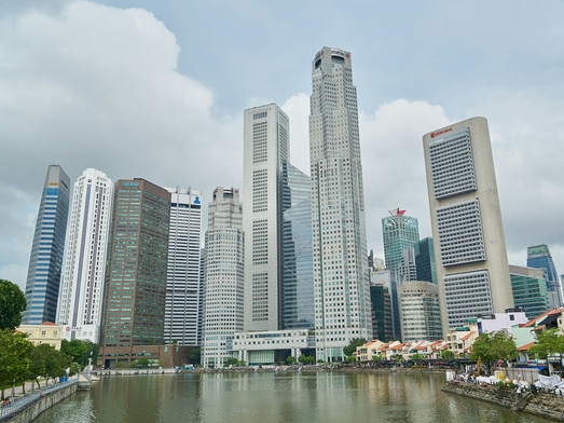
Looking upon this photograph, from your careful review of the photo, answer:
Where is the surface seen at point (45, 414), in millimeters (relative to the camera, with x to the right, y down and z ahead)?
(-35799, 30855, 72865)

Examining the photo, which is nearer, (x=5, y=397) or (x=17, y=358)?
(x=17, y=358)

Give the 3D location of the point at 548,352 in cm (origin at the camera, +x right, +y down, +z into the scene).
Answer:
(4421, 2328, 7565)

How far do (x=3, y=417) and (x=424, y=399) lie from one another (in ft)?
196

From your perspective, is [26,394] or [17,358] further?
[26,394]

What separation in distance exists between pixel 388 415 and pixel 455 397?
23945 millimetres

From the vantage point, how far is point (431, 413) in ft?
202

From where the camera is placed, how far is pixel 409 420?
57278 millimetres

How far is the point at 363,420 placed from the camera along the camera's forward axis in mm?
58709

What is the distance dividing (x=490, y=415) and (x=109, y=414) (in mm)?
54238

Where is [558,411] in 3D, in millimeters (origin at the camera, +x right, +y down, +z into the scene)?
(31509, 22773, 52049)

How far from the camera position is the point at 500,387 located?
6873 centimetres

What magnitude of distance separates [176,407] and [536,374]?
57.6 metres

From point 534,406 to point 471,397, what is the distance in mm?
20102

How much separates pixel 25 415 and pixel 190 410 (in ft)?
78.0

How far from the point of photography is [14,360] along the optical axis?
197 feet

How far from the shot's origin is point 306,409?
234 feet

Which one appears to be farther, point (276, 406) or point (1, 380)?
point (276, 406)

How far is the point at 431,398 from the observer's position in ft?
255

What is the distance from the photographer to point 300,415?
64.8 meters

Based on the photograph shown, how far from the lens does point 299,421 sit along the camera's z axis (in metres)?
60.3
